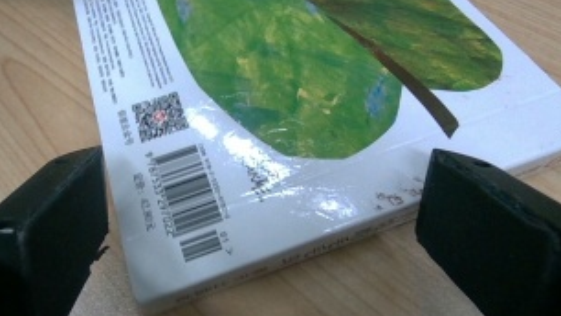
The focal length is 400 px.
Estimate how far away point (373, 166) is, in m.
0.095
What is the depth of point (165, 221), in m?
0.094
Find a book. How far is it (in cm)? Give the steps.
Pixel: (297, 63)
Edge pixels: (99, 127), (510, 40)
Apparent span = √((510 − 99)² + (127 − 40)²) = 420 px
Actual span ≈ 11.8 cm
Depth = focal length × actual span / apparent span = 400 × 11.8 / 420 = 11.2 cm
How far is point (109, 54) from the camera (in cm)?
13.7
